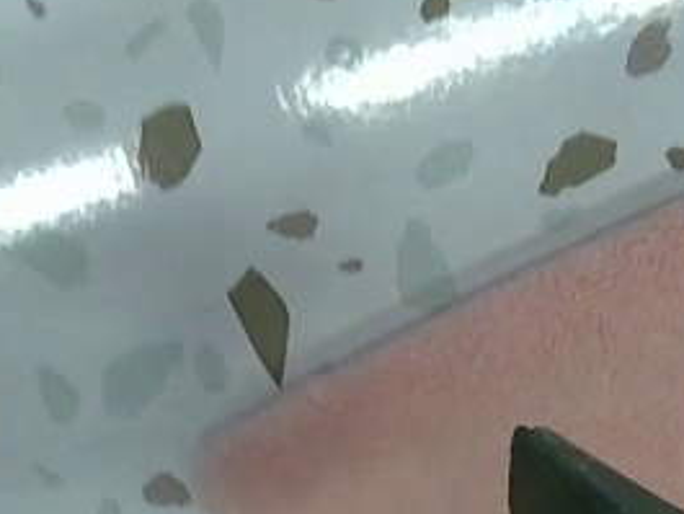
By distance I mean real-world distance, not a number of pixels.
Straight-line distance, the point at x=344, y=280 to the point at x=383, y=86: 0.044 metres.
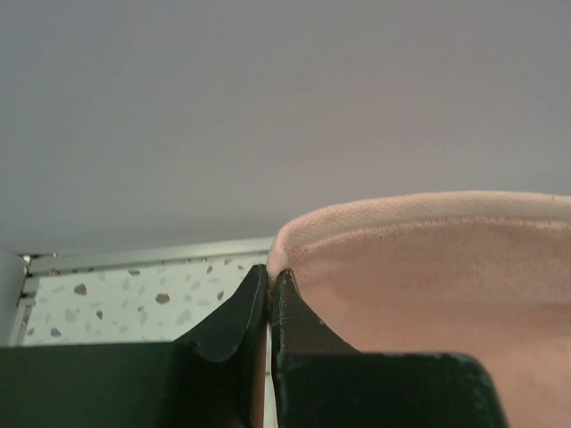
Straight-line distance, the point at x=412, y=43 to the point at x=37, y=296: 0.535 metres.
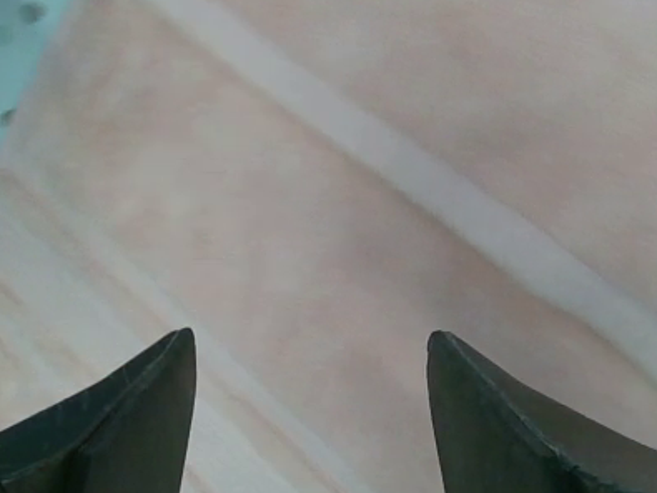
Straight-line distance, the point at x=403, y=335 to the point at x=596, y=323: 0.061 metres.
